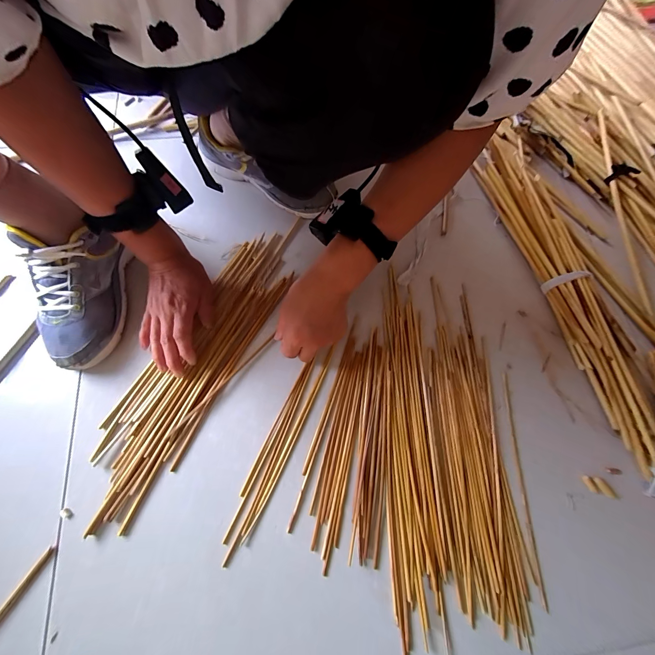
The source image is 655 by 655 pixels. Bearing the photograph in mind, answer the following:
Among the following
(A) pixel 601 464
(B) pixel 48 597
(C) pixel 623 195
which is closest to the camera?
(B) pixel 48 597

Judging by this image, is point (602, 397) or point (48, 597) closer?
point (48, 597)

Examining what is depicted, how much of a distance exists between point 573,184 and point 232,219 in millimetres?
688

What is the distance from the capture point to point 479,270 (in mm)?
473

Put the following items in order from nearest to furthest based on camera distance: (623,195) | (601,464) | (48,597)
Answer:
(48,597)
(601,464)
(623,195)

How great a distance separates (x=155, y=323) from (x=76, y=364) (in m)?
0.107

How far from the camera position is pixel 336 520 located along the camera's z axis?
35.2 centimetres

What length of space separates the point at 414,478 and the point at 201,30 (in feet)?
1.453

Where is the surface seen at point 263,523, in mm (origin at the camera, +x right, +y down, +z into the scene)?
(-75, 231, 350)

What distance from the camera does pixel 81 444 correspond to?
0.369m

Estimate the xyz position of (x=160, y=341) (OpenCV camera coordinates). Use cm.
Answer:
(-20.9, 1.7, 37.3)

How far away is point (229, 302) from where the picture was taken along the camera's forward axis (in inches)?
16.91

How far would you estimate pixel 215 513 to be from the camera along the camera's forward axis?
35.4 centimetres

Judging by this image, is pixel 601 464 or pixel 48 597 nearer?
pixel 48 597

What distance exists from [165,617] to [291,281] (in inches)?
16.71

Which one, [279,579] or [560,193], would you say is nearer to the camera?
[279,579]

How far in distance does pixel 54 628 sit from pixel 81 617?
26 millimetres

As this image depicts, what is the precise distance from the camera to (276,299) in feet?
1.428

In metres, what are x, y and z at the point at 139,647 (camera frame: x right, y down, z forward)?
(-0.201, 0.341, 0.317)

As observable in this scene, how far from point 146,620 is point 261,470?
19.0 centimetres

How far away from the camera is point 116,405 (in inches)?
15.09

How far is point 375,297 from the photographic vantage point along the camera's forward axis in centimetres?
44.5

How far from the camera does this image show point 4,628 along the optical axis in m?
0.312
